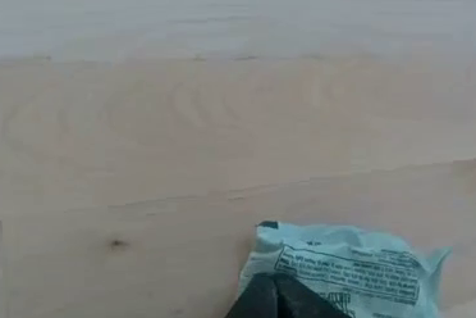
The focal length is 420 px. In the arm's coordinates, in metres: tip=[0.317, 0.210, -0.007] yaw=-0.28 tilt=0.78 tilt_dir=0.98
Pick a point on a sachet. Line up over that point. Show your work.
Sachet: pixel (362, 281)
Going straight down, the gripper lands at: (265, 289)
Error right in the picture ≈ 0.027 m
Error up in the picture ≈ 0.003 m
Picture right, in the arm's axes = (cos(yaw), sin(yaw)) = (cos(-0.28), sin(-0.28)) = (0.961, -0.276)
Picture up, in the arm's axes = (-sin(yaw), cos(yaw)) = (0.276, 0.961)
Move = error right × picture right + error up × picture up = 0.027 × (0.961, -0.276) + 0.003 × (0.276, 0.961) = (0.027, -0.005) m
Target = tip + move = (0.317, 0.210) + (0.027, -0.005) = (0.344, 0.205) m
Distance to move = √(0.027² + (-0.005)²) = 0.027 m
Lined up before moving (within 0.02 m)? 0.027 ≥ 0.02, so no
